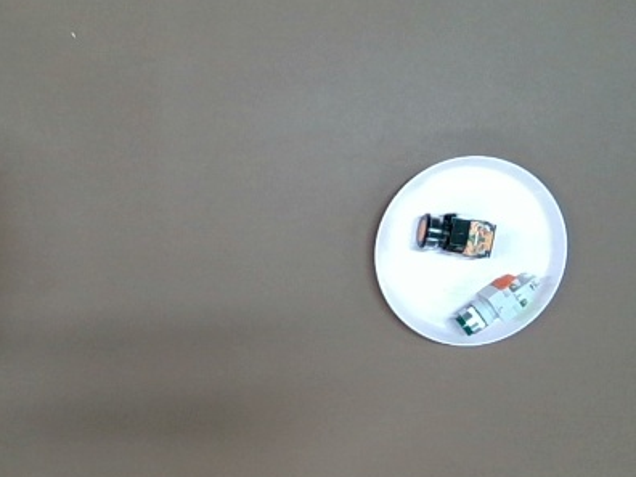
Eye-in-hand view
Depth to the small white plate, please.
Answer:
about 62.4cm
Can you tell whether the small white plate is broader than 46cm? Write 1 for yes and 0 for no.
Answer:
0
